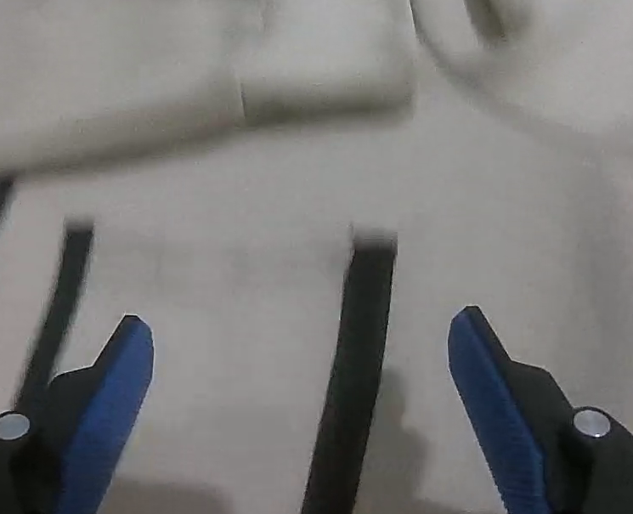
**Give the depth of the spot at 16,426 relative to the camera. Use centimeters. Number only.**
7.4

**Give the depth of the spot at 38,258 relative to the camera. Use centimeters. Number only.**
18.3

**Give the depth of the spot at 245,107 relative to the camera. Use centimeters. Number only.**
18.7

